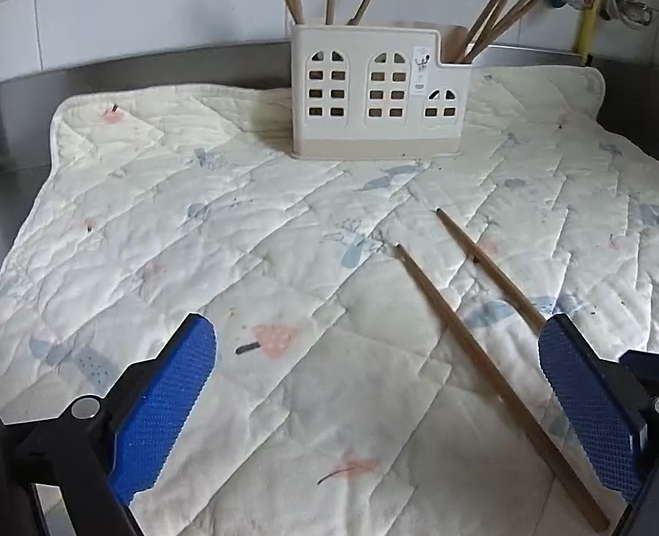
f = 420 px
### Where in the image can you see the quilted mat?
(250, 237)

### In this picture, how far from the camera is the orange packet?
No orange packet in view, so I can't say.

### How far into the scene is the white utensil holder, counting from the camera?
40.0 centimeters

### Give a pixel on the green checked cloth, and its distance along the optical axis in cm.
I can't spot any green checked cloth.

